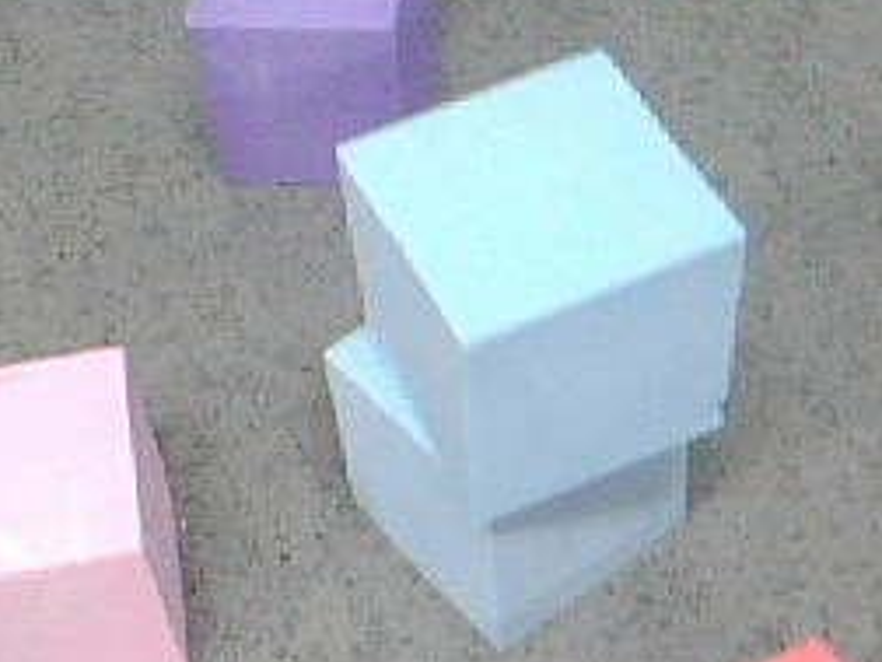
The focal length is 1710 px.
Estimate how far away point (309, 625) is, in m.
0.421
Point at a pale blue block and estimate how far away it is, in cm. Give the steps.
Location: (547, 253)
Endpoints: (480, 91), (631, 461)
Span in pixels = sqrt((631 - 480)^2 + (461 - 91)^2) = 400 px
Actual span: about 8.2 cm
Depth = focal length * actual span / span in pixels = 1710 * 8.2 / 400 = 35.1 cm
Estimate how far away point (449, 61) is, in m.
0.537
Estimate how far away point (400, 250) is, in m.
0.326
